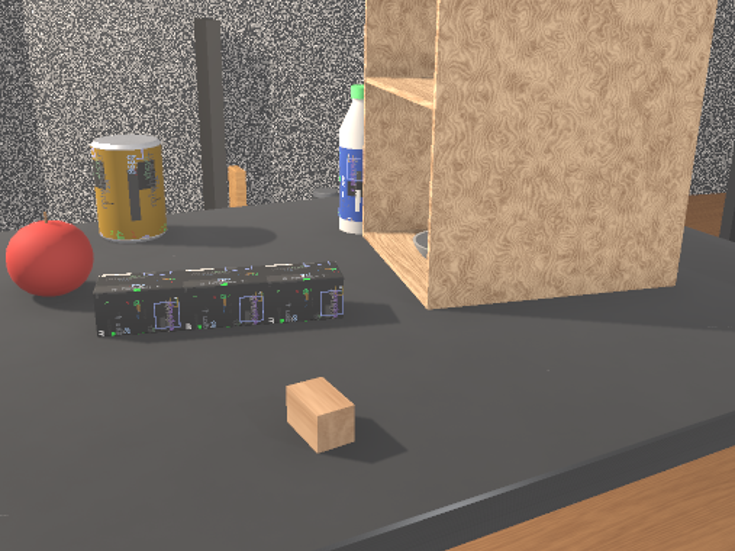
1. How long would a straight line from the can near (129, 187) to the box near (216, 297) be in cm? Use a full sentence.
The real-world distance between the can near (129, 187) and the box near (216, 297) is approximately 26.5 centimeters.
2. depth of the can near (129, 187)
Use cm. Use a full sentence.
In this image, the depth of the can near (129, 187) is roughly 83.4 centimeters.
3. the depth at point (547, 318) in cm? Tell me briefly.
The camera is separated from point (547, 318) by 67.2 centimeters.
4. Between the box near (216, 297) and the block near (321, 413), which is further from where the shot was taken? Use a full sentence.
Measured from the camera, the farther of the block near (321, 413) and the box near (216, 297) is the box.
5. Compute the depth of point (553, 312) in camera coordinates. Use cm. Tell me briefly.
Point (553, 312) appears at a camera distance of 68.5 centimeters.
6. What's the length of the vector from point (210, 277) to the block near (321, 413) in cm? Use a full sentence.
As the crow flies, point (210, 277) to the block near (321, 413) is 22.5 centimeters.
